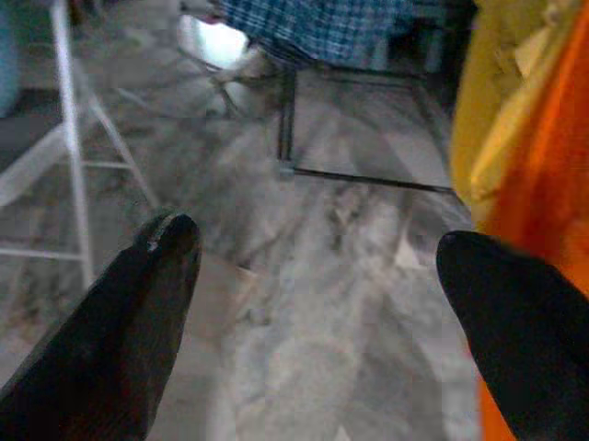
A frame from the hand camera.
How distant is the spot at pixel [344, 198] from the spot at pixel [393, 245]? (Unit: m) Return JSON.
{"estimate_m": 0.203}
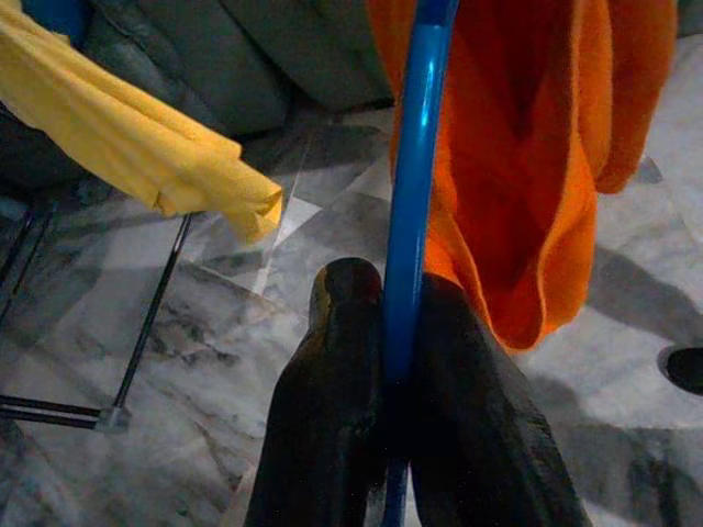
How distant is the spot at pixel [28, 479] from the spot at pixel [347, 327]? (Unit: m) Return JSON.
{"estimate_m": 1.297}
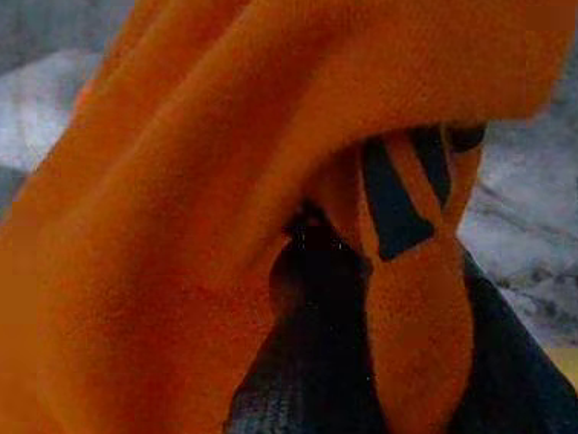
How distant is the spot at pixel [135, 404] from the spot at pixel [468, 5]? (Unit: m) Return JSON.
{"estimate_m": 0.076}
